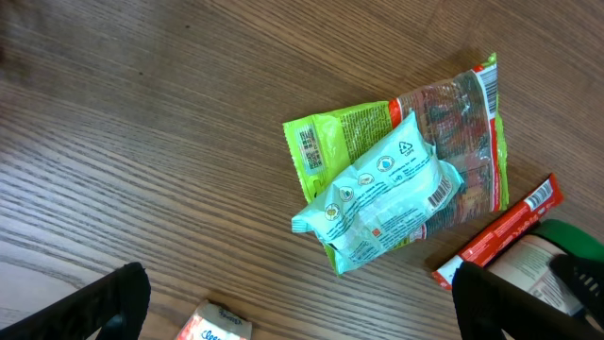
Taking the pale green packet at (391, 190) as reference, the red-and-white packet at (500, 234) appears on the right side in the photo.
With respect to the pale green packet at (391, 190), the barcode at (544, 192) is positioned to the right in the frame.
